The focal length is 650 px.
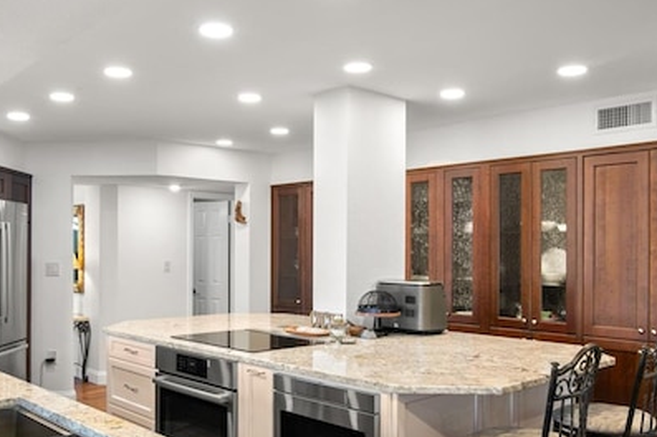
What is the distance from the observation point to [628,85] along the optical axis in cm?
395

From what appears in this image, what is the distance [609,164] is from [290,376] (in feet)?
8.62

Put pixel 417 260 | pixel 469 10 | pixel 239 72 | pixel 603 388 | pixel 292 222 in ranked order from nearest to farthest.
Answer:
pixel 469 10
pixel 239 72
pixel 603 388
pixel 417 260
pixel 292 222

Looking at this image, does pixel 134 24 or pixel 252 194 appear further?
pixel 252 194

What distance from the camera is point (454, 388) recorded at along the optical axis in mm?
2349

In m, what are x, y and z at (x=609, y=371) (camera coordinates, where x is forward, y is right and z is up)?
(4.12, 1.75, -0.96)

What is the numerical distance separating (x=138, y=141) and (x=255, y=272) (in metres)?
1.64

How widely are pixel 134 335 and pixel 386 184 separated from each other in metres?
1.77

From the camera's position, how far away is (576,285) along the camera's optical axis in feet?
14.2

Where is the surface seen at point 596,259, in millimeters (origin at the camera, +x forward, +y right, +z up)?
(4257, 1714, -265)

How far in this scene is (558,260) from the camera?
14.6 feet

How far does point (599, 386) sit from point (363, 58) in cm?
258

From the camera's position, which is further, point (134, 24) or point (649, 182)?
point (649, 182)

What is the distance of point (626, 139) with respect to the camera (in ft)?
13.7

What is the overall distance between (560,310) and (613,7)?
2304 millimetres

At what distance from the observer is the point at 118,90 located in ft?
12.8

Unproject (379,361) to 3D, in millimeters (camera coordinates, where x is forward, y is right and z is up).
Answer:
(2867, 225, -636)

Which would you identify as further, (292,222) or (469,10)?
(292,222)

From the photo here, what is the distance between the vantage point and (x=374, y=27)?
284 centimetres

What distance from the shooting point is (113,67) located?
11.1ft

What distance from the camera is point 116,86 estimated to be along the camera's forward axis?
3809mm

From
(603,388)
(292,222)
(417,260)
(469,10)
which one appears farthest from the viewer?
(292,222)

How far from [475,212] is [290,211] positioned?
79.6 inches
